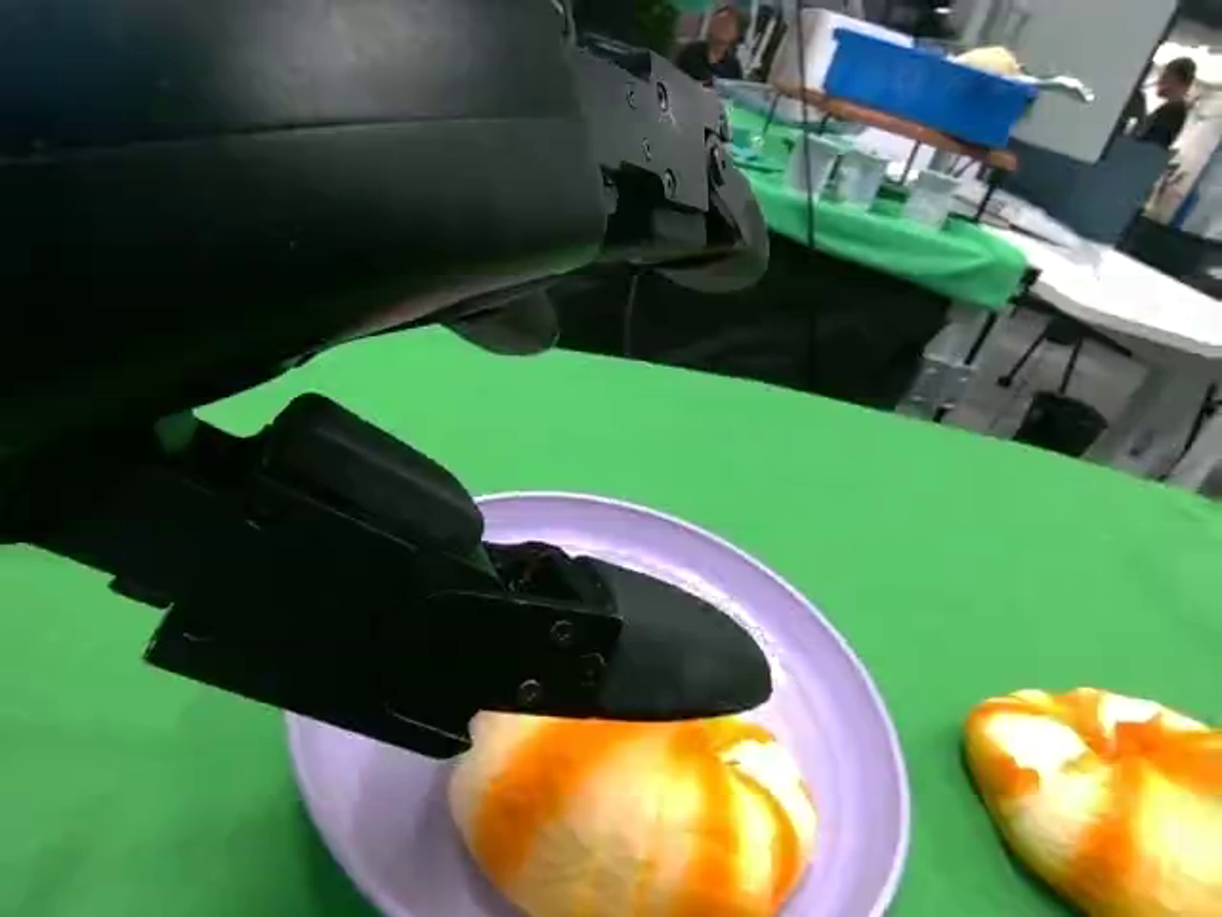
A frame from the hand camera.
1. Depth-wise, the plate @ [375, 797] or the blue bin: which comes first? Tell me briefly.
The plate.
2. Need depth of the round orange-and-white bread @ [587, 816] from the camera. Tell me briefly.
Maybe 18.3 centimetres.
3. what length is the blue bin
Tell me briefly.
Around 23.0 centimetres long.
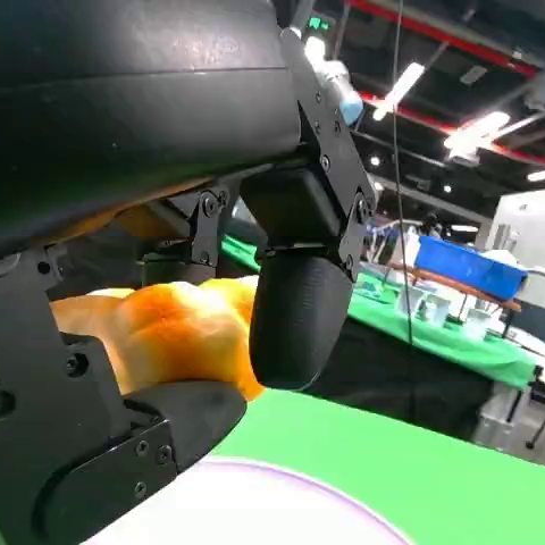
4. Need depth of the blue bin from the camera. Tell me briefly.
Maybe 99.7 centimetres.
